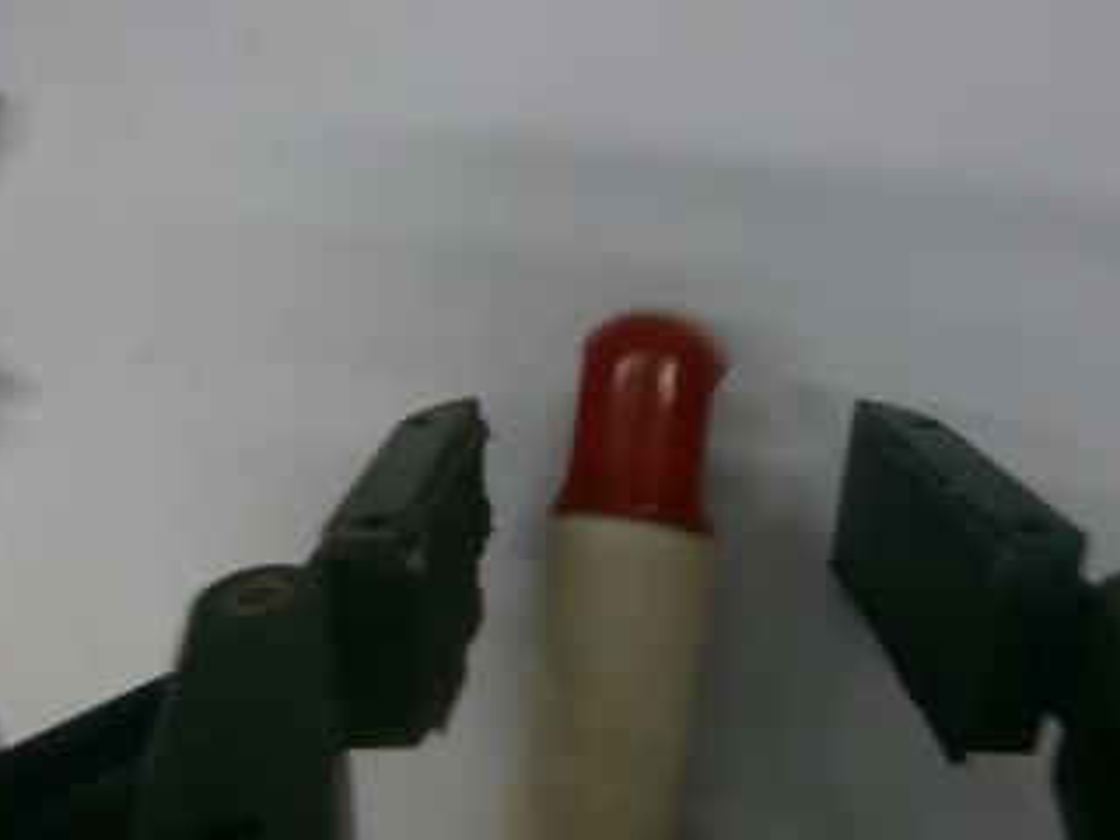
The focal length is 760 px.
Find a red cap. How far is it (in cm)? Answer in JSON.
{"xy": [652, 358], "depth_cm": 10.2}
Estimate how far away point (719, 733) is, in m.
0.107
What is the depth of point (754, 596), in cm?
11.2
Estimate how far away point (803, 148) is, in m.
0.132
